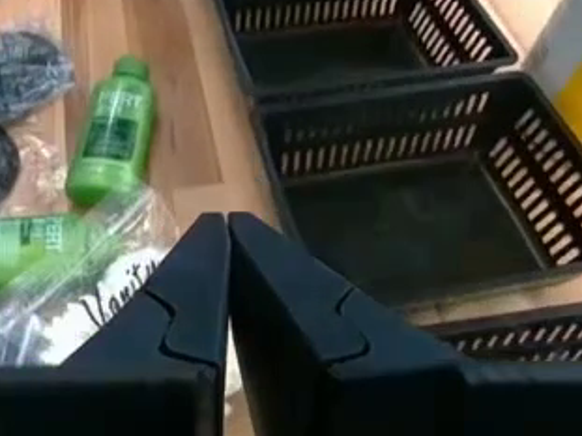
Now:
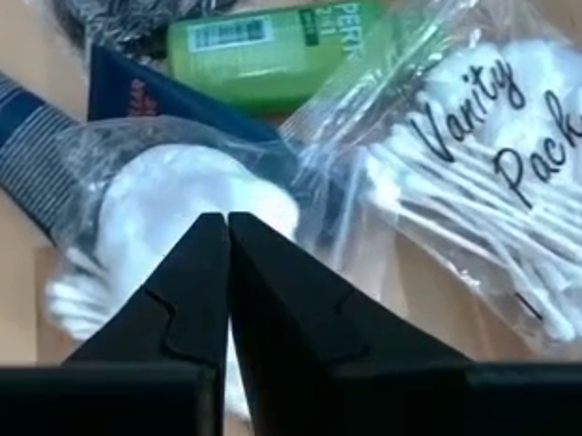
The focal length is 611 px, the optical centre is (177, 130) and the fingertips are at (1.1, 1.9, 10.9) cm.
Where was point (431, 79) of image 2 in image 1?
[105, 272]
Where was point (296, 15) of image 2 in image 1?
[18, 223]
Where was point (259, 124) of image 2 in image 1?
out of view
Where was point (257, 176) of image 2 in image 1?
out of view
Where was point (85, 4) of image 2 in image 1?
out of view
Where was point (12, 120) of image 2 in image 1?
out of view
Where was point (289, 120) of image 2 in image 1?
out of view
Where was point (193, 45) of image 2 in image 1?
out of view
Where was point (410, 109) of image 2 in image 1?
[85, 293]
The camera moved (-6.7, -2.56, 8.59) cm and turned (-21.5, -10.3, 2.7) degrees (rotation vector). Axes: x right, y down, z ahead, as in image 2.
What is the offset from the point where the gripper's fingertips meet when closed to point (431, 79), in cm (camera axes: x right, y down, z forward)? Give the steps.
Match in image 1: (105, 272)
Lens distortion: small
Corrected for the turn = (105, 272) rotated by (21.5, 10.3, -2.7) degrees = (218, 40)
Parallax in x = 218 - 431 = -213 px
Pixels from centre = 218 - 177 = 41 px
Depth = (focal length · move right - pixels from centre · move ahead) / parallax = (611 · (-6.7) - 41 · 8.59) / (-213) = (-4093.7 - 352.19) / (-213) = -4445.89 / (-213) = 20.9 cm
Right of the camera = (x - centre x) · depth / focal length = (431 - 177) · 20.9 / 611 = 8.7 cm
Down from the camera = (y - centre y) · depth / focal length = (79 - 130) · 20.9 / 611 = -1.7 cm
From the fingertips = (right, down, depth) - fingertips = (8.7, -1.7, 20.9) - (1.1, 1.9, 10.9) = (7.6, -3.6, 10.0) cm
If I closed now, would that point be between the fingertips? no
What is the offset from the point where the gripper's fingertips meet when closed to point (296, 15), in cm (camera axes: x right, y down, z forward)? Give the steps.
Match in image 1: (18, 223)
Lens distortion: small
Corrected for the turn = (18, 223) rotated by (21.5, 10.3, -2.7) degrees = (130, -4)
Parallax in x = 130 - 296 = -166 px
Pixels from centre = 130 - 177 = -47 px
Depth = (focal length · move right - pixels from centre · move ahead) / parallax = (611 · (-6.7) - (-47) · 8.59) / (-166) = (-4093.7 - (-403.73)) / (-166) = -3689.97 / (-166) = 22.2 cm
Right of the camera = (x - centre x) · depth / focal length = (296 - 177) · 22.2 / 611 = 4.3 cm
Down from the camera = (y - centre y) · depth / focal length = (15 - 130) · 22.2 / 611 = -4.2 cm
From the fingertips = (right, down, depth) - fingertips = (4.3, -4.2, 22.2) - (1.1, 1.9, 10.9) = (3.2, -6.1, 11.3) cm
If I closed now, would that point be between the fingertips? no
